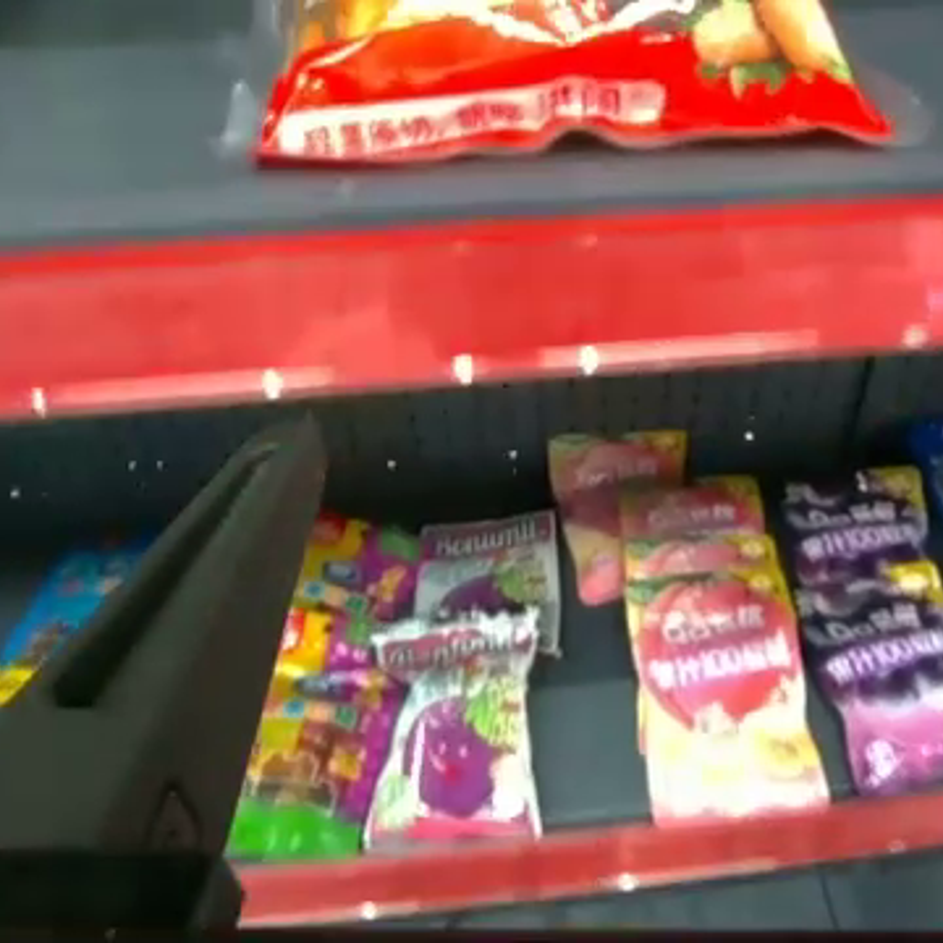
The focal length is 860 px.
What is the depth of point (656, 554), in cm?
61.5
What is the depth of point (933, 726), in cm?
54.2
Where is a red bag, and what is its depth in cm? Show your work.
Location: (430, 79)
Opposite edges: (278, 81), (852, 81)
Apparent size = 852 − 278 = 574 px
Real size ≈ 15.5 cm
Distance = focal length × real size / apparent size = 860 × 15.5 / 574 = 23.2 cm
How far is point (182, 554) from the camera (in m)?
0.096
